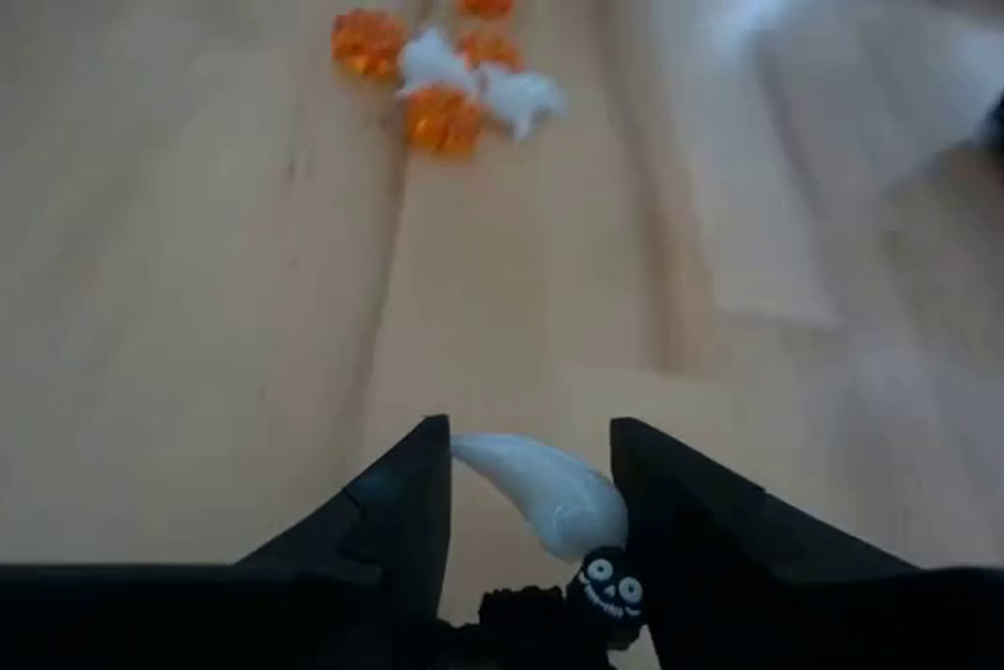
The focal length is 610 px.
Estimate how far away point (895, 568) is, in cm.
5.6
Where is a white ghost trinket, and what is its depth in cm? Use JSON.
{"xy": [521, 93], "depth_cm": 19.5}
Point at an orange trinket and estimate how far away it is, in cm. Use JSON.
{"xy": [367, 28], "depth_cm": 19.7}
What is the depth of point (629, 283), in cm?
17.1
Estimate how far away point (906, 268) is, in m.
0.205
